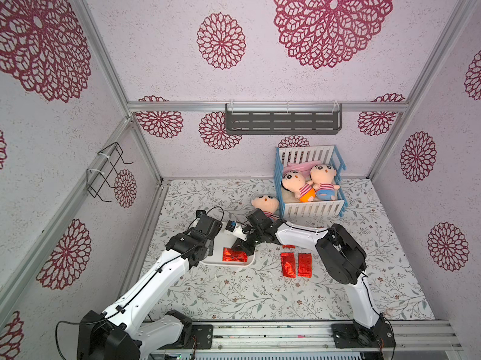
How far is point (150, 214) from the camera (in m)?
1.124
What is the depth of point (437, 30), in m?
0.766
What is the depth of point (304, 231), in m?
0.632
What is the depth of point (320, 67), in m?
0.854
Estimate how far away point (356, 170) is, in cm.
125.3
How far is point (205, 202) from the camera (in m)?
1.141
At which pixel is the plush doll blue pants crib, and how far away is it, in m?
(324, 175), 1.027 m
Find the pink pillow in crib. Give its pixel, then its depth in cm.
(304, 167), 113.6 cm
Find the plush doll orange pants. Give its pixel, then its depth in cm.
(293, 181), 104.1 cm
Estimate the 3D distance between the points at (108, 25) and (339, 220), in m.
1.170
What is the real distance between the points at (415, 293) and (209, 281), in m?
0.791
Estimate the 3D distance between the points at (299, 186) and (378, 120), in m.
0.477
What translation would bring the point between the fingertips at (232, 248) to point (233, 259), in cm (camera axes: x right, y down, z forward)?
0.7, 4.0, -1.8
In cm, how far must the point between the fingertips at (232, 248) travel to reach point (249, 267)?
10.4
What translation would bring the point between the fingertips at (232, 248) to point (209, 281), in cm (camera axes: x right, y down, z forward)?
-8.8, 12.1, -4.1
